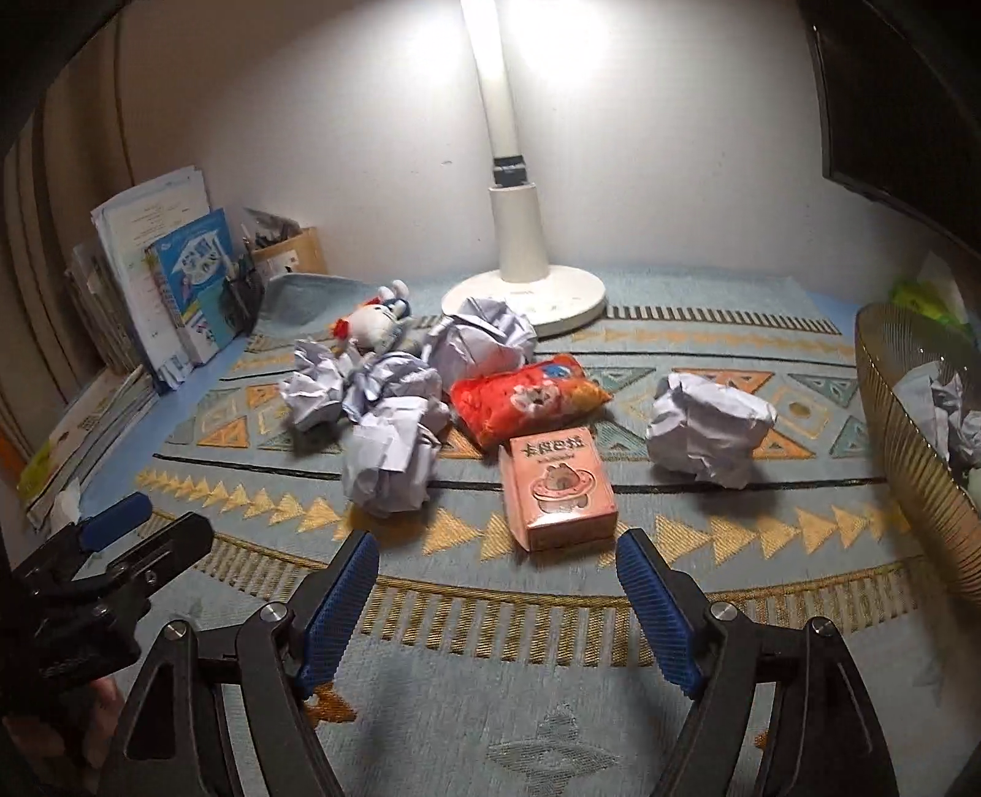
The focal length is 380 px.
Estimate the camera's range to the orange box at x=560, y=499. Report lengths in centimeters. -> Approx. 15.7 cm.
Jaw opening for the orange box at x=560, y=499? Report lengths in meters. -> Approx. 0.046 m.
